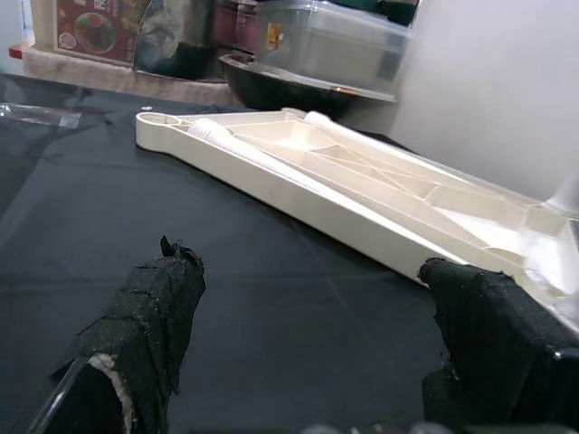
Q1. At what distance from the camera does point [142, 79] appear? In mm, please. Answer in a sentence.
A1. From where the picture was taken, point [142, 79] is about 943 millimeters away.

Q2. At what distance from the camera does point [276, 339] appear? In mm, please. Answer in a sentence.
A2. From where the picture was taken, point [276, 339] is about 221 millimeters away.

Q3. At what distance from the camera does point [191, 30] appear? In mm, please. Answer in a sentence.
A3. From where the picture was taken, point [191, 30] is about 967 millimeters away.

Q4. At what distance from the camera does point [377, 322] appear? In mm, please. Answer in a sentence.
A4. From where the picture was taken, point [377, 322] is about 258 millimeters away.

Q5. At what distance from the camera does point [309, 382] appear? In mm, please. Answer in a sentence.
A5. From where the picture was taken, point [309, 382] is about 199 millimeters away.

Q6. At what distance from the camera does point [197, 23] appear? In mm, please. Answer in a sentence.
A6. From where the picture was taken, point [197, 23] is about 973 millimeters away.

